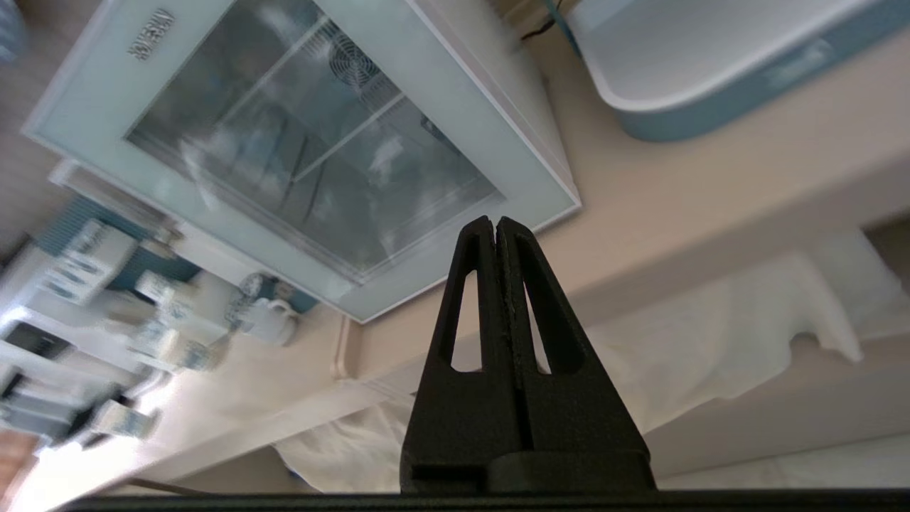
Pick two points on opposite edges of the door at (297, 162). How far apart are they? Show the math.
True span ≈ 53.5 cm
Opposite edges: (80, 162), (567, 162)
Span in the image = 567 − 80 = 487 px
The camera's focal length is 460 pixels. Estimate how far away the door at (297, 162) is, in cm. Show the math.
Depth = focal length × true span ÷ span in the image = 460 × 53.5 ÷ 487 = 50.5 cm
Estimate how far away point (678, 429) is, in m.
0.872
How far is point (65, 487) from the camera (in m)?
1.304
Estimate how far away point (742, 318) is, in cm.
72.1
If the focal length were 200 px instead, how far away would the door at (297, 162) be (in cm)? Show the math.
Depth = focal length × true span ÷ span in the image = 200 × 53.5 ÷ 487 = 22.0 cm
